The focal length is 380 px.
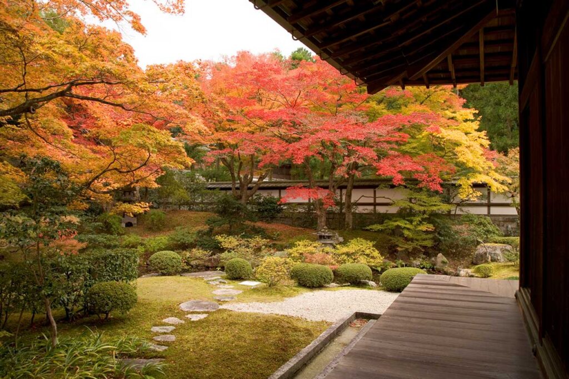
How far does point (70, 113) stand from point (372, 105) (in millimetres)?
9200

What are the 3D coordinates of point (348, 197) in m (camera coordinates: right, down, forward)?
(2.34, 0.28, 14.06)

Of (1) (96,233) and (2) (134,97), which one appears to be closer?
(2) (134,97)

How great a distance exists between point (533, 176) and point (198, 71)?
4.85m

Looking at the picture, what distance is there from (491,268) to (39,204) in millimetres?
10198

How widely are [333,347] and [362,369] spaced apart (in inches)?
128

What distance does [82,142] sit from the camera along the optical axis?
11875 millimetres

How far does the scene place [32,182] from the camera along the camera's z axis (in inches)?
179

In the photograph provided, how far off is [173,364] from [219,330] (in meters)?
1.30

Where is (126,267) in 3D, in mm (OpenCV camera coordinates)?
(-2636, 1297, 6391)

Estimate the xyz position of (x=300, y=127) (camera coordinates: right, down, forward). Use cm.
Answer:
(50, -191, 1175)

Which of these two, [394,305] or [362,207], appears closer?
[394,305]

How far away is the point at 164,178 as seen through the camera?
15938 millimetres

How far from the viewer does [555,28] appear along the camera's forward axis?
1.65 m

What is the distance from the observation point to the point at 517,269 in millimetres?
10039

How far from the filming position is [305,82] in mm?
11000

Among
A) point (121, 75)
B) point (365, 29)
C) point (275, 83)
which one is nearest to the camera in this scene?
point (365, 29)

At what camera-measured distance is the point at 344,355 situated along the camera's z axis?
236cm

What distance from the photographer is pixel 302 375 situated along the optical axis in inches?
169

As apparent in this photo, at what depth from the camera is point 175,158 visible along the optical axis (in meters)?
8.48

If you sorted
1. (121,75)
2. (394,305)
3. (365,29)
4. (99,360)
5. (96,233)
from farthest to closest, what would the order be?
(96,233), (121,75), (99,360), (394,305), (365,29)

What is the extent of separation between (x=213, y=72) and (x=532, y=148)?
12.8 meters
